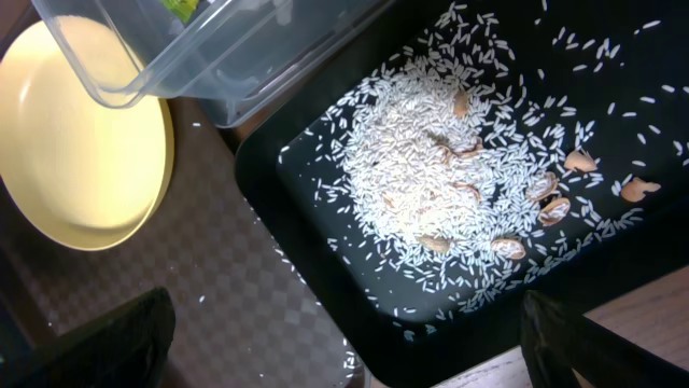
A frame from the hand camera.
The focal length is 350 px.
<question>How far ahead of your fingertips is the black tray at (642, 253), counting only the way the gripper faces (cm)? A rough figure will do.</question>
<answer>The approach depth from the fingertips to the black tray at (642, 253) is about 8 centimeters.</answer>
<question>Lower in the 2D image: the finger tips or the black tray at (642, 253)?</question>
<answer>The finger tips are lower in the 2D image.</answer>
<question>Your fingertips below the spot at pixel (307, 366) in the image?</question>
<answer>No.</answer>
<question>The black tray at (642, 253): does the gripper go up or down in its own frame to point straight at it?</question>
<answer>For pointing at the black tray at (642, 253), the required vertical shift in the gripper's own frame is down.</answer>
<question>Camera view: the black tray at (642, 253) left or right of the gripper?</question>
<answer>The black tray at (642, 253) is positioned to the gripper's right.</answer>
